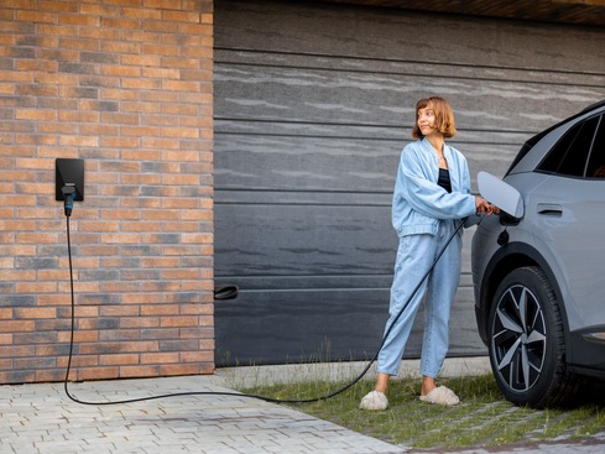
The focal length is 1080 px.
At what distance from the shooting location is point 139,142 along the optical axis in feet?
24.4

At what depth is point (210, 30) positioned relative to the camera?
7.67 m

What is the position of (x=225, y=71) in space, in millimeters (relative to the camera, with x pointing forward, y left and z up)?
(8293, 592, 1202)

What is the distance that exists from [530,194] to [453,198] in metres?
0.48

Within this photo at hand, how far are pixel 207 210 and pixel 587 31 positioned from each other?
13.2 ft

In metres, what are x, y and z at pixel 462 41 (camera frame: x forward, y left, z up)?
(9.05, -1.34, 1.56)

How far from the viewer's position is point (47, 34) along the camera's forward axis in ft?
23.8

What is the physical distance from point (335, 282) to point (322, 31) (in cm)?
200

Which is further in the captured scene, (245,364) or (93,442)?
(245,364)

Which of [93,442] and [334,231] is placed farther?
[334,231]

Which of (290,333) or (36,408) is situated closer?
(36,408)

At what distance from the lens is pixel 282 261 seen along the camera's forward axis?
8375mm

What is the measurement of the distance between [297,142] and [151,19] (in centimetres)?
161

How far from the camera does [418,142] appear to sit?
6.26m

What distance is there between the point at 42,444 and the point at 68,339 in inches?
92.4

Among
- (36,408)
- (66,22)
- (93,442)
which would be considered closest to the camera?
(93,442)

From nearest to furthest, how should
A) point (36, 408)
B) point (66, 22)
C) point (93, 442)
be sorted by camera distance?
point (93, 442) → point (36, 408) → point (66, 22)

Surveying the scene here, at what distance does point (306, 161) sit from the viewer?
27.9 feet

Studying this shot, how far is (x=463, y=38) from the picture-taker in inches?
356

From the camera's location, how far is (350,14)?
8.68m

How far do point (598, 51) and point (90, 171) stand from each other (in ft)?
15.6

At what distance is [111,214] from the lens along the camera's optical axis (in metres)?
7.38

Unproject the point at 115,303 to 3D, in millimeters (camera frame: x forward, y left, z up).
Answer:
(7387, 1283, -527)
